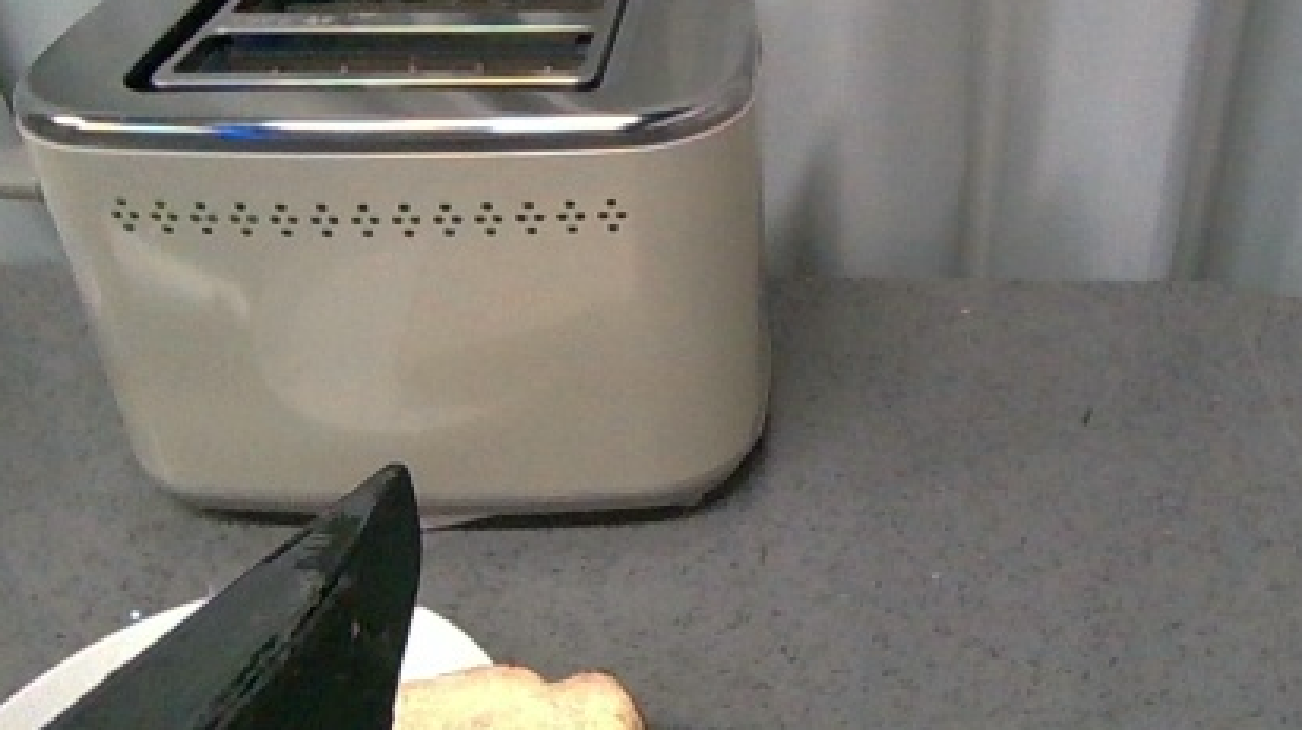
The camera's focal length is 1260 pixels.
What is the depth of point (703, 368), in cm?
45.9
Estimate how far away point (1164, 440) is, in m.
0.535
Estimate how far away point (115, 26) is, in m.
0.449
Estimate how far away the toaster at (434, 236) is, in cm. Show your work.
Physical span ≈ 23.5 cm
Edge pixels: (65, 247), (760, 228)
Apparent span = √((760 − 65)² + (247 − 228)²) = 695 px
Depth = focal length × physical span ÷ apparent span = 1260 × 23.5 ÷ 695 = 42.6 cm
